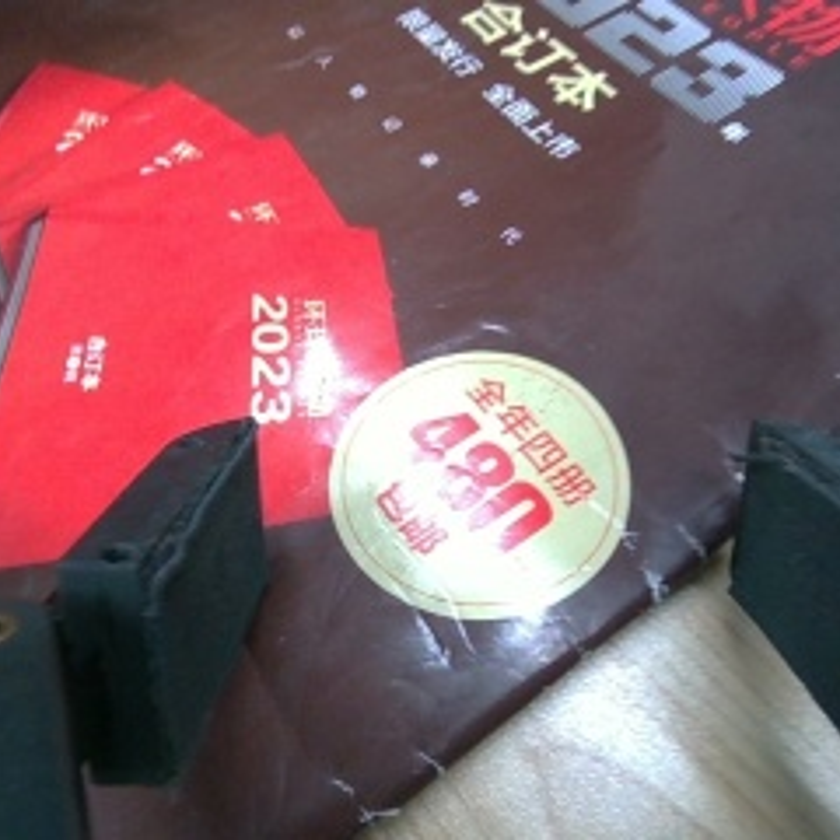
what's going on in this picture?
a close-up of a shiny dark brown printed cover with chinese text, red booklets pictured on it and a round pale gold circle, lying on a light wood-look surface with dark gripper fingers at the edges.
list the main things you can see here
dark glossy printed cover, dark gripper fingers, light wood-look surface
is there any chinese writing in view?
yes, there's chinese writing in view.
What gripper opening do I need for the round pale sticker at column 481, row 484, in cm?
4.3
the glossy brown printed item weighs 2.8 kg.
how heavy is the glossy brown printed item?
2.8 kg
